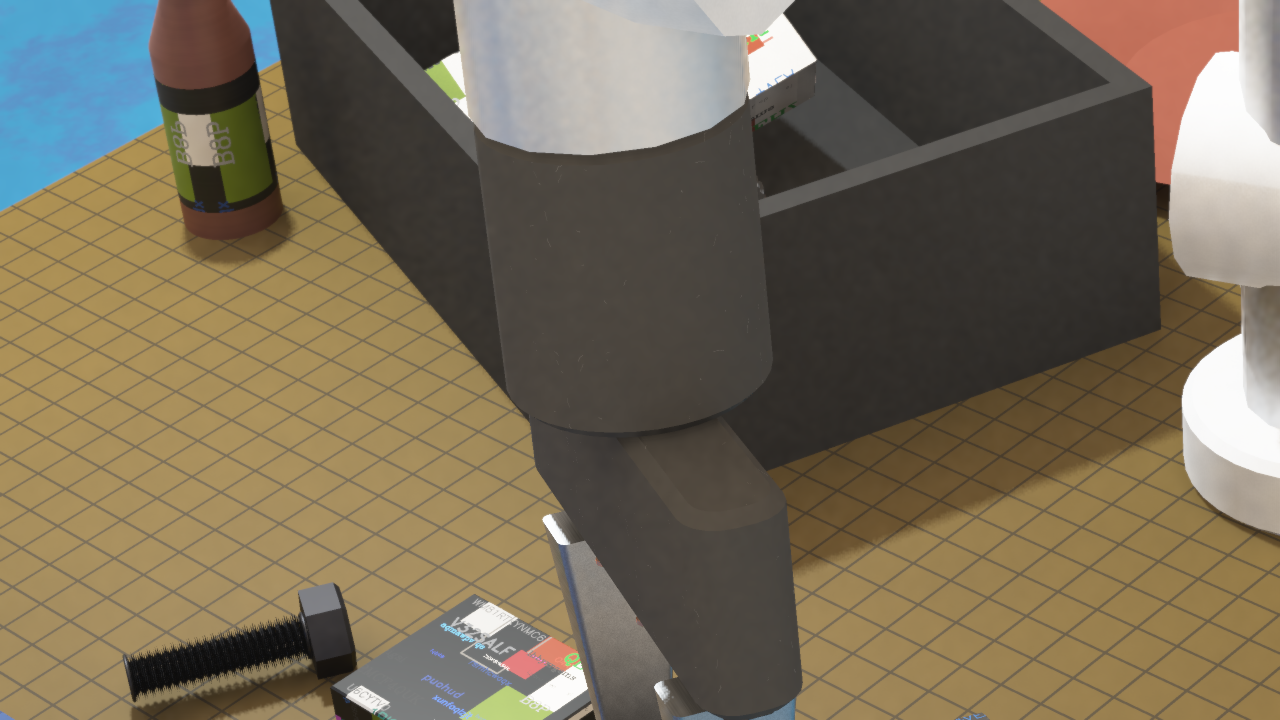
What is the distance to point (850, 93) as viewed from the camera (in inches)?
69.89

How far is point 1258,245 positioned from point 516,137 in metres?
0.587

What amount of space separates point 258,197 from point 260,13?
6.371ft

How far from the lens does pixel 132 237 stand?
1.740 m

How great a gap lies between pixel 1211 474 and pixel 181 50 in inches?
20.66

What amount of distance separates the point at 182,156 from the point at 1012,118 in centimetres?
42.0

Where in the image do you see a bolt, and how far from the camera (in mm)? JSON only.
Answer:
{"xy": [255, 646], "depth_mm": 1424}

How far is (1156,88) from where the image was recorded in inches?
68.70

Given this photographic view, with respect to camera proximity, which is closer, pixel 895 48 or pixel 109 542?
pixel 109 542

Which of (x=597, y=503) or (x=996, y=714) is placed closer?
(x=597, y=503)

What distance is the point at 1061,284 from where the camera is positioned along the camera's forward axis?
1.542 meters

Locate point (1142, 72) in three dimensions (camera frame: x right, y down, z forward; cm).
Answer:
(24.1, -13.8, 175.9)

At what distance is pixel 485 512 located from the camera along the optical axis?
4.979 feet

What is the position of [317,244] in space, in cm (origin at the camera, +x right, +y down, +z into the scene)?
(-15.1, -5.4, 171.5)

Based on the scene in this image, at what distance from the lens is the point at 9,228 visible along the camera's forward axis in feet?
5.773

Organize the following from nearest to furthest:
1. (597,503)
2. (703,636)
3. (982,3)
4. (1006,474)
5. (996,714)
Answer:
(703,636), (597,503), (996,714), (1006,474), (982,3)

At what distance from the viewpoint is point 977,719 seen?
104.2 centimetres

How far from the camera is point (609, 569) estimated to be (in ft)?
3.095
